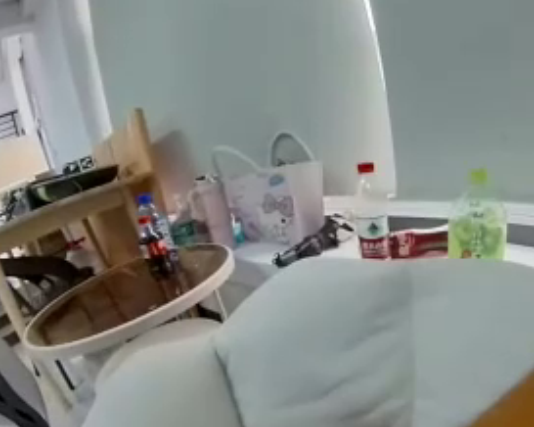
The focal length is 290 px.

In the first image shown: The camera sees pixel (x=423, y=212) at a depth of 67 centimeters.
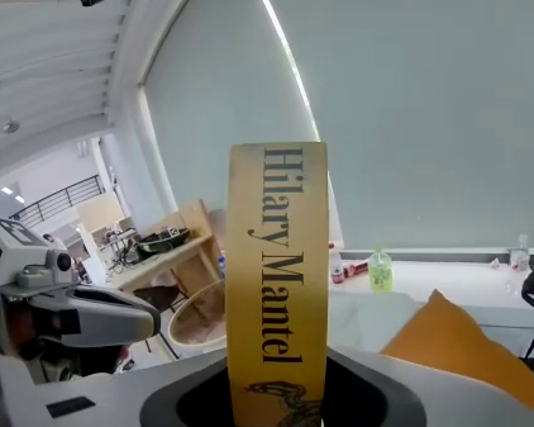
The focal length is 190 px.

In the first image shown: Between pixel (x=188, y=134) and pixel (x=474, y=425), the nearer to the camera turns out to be pixel (x=474, y=425).
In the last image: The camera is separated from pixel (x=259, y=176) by 8 centimeters.
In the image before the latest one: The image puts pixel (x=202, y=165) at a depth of 134 centimeters.
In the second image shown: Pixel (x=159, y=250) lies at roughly 138 centimeters from the camera.
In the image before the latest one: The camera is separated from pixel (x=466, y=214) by 43 centimeters.
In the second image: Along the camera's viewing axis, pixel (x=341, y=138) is 83 centimeters out.
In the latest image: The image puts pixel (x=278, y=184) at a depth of 8 centimeters.
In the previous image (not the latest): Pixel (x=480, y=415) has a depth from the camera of 18 centimeters.
